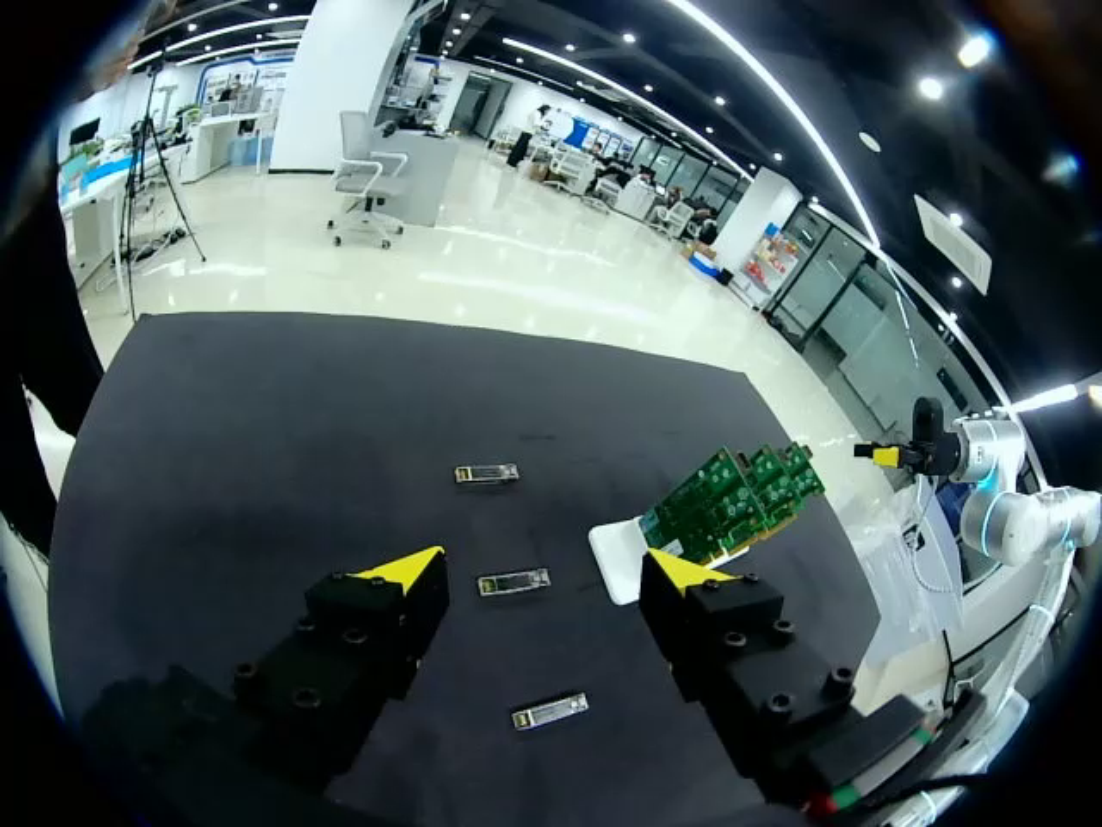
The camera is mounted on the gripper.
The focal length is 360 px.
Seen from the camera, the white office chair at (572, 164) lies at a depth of 4.750 meters.
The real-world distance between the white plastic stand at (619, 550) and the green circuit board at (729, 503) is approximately 0.127 meters.
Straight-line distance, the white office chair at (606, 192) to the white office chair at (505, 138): 1.988 meters.
